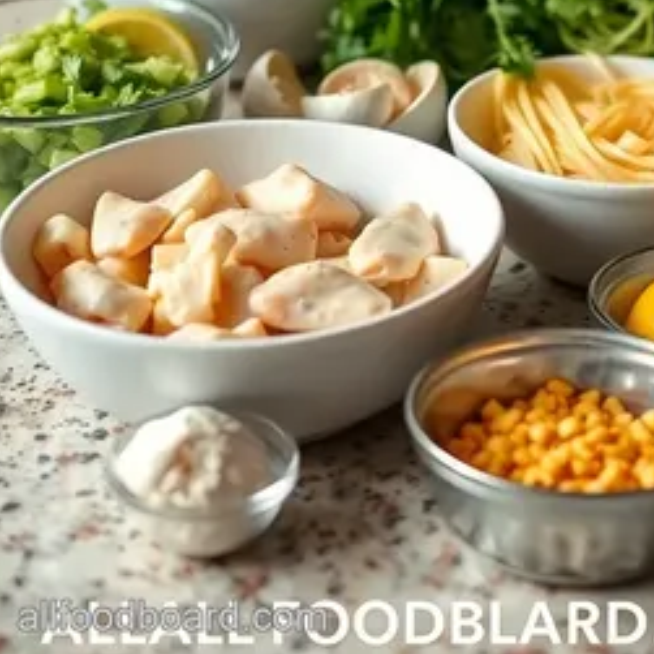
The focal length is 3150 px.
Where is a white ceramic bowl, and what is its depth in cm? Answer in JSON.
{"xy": [259, 366], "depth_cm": 118.0}
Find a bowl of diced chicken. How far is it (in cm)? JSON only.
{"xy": [248, 272], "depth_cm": 123.8}
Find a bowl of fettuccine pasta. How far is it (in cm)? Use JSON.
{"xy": [613, 157], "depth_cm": 134.7}
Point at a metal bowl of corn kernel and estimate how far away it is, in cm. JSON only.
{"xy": [553, 511], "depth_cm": 112.4}
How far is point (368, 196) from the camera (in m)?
1.338
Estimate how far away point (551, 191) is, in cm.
131.1
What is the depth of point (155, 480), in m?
1.149
